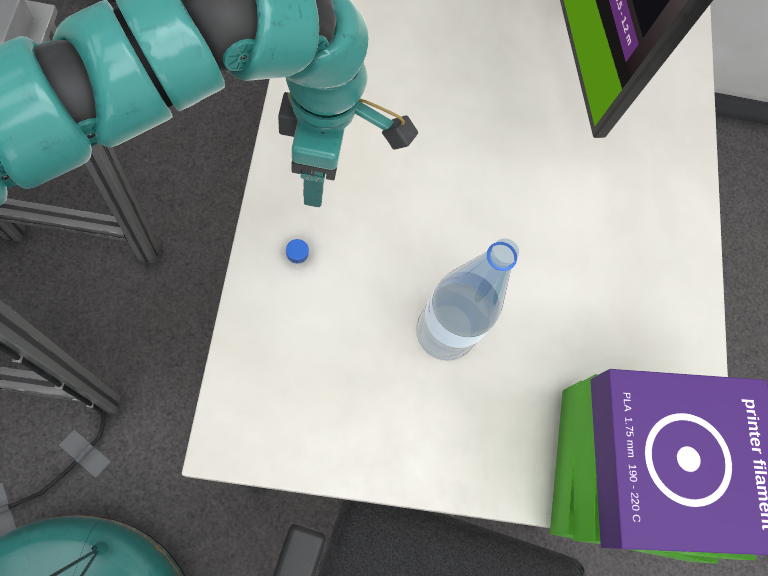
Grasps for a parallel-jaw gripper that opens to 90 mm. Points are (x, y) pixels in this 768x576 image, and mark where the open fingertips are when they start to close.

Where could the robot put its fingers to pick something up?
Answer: [[279, 252], [315, 253]]

